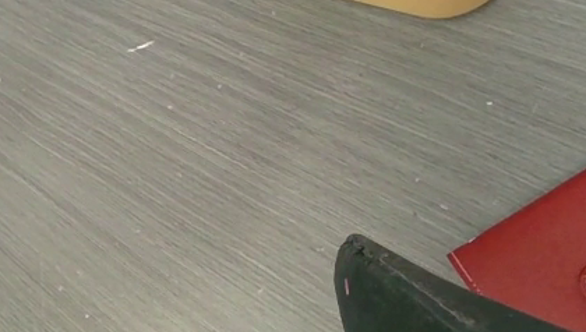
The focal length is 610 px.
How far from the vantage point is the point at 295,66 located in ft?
1.37

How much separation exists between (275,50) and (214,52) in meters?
0.05

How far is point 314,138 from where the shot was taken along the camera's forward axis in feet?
1.32

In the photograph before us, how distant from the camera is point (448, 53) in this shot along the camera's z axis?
38.4 centimetres

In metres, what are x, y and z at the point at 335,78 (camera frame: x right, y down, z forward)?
(0.025, -0.056, 0.405)

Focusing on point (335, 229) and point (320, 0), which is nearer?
point (335, 229)

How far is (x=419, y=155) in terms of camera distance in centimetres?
37.8

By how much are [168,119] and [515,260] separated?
9.75 inches

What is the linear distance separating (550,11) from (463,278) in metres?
0.16

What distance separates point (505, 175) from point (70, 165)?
31.6cm

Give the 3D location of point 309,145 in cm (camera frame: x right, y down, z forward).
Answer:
(0.9, -1.3, 40.3)

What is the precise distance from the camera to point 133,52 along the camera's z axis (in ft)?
1.54

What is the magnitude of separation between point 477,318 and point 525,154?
28.2cm

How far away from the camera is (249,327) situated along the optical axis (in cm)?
39.5

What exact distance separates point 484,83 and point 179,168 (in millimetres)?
205

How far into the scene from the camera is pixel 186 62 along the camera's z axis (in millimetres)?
449

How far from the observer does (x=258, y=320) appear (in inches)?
15.50

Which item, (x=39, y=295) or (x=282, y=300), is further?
(x=39, y=295)

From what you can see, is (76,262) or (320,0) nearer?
(320,0)

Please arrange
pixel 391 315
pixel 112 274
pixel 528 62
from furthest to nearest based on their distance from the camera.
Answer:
pixel 112 274
pixel 528 62
pixel 391 315

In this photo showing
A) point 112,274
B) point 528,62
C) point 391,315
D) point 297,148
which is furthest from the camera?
point 112,274

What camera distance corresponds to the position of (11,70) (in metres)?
0.52

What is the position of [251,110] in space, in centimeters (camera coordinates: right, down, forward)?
(-3.0, -3.8, 42.3)
